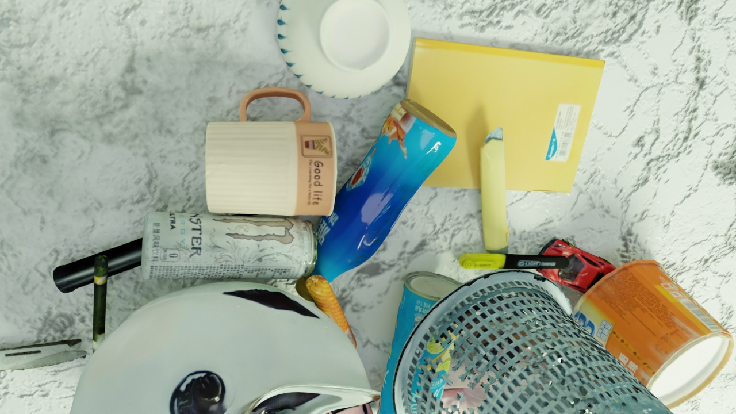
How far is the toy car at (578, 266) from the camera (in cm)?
61.6
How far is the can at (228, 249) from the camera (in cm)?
47.4
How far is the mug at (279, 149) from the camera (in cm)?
46.5
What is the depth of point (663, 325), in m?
0.55
